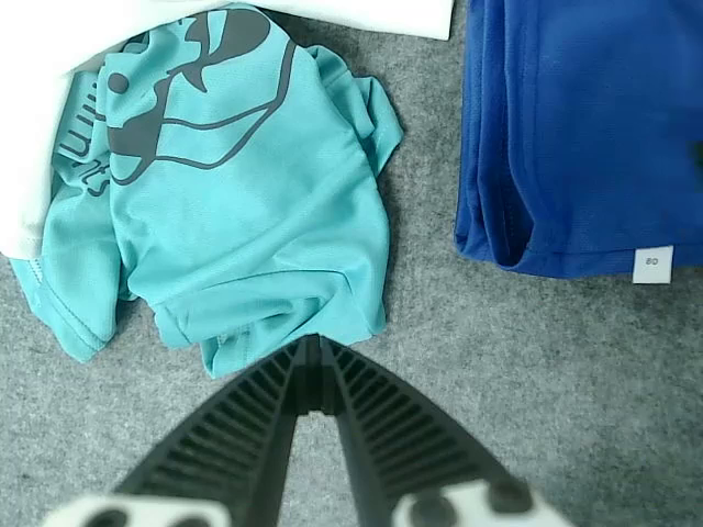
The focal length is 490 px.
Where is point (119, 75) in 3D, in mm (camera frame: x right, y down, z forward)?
(-103, -84, 222)

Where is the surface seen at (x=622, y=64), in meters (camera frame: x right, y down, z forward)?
(0.116, -0.085, 0.212)

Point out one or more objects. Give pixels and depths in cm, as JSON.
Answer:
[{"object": "blue shirt", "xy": [582, 132], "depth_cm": 21.8}, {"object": "teal shirt", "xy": [231, 209], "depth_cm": 24.5}]

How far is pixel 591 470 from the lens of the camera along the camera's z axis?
253mm

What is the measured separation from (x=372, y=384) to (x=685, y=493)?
0.23 metres

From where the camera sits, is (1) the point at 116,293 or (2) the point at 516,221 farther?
(1) the point at 116,293

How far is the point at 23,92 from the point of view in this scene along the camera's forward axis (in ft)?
0.79

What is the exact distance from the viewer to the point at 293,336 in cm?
25.7

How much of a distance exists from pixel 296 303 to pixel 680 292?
0.19m

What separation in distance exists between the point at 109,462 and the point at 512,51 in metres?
0.31

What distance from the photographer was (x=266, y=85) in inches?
8.62

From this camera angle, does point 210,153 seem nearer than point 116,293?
Yes

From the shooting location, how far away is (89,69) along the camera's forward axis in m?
0.24

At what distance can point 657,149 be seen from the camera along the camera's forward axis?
21.6cm

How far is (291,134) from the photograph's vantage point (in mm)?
231

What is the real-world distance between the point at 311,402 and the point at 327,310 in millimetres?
132

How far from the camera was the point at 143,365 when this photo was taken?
29.3cm
